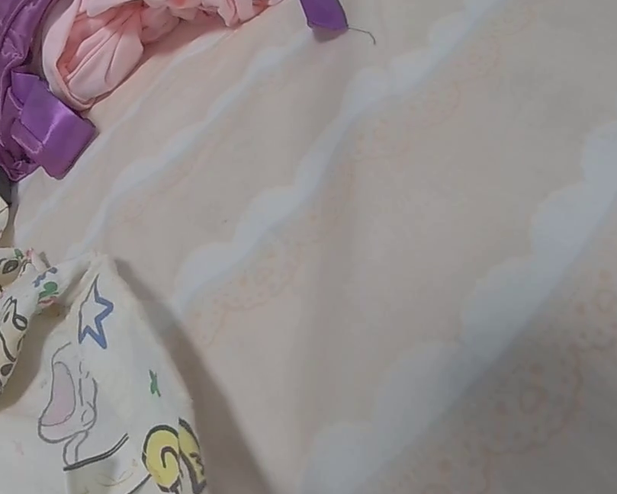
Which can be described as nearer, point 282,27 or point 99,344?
point 99,344

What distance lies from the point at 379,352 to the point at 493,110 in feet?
0.280

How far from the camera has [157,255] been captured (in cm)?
14.1

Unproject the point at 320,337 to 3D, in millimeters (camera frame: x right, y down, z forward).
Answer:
(4, 23, 101)

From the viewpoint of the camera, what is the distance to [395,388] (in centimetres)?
8.8

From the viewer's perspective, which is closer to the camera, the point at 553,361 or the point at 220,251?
the point at 553,361

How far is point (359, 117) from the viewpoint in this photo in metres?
0.142

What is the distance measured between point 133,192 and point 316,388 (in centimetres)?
13.0

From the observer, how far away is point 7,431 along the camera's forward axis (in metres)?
0.111

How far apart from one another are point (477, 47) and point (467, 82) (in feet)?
0.071

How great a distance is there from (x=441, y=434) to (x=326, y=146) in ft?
0.320

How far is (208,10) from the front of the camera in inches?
9.38

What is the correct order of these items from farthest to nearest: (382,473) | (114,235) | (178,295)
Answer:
(114,235)
(178,295)
(382,473)

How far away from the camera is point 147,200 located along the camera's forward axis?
0.163 meters

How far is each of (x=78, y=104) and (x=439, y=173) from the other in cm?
26.2

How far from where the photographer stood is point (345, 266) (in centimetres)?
11.1

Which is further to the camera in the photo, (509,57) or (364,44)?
(364,44)

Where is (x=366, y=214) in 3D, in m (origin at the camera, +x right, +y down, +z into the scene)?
(0.017, -0.009, 0.118)

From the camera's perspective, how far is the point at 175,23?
0.274 m

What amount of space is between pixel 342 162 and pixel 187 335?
0.074 meters

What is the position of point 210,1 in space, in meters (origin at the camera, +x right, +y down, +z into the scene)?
(-0.050, -0.148, 0.216)

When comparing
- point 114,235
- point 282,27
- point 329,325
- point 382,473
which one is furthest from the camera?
point 282,27

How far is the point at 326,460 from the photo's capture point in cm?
8.2
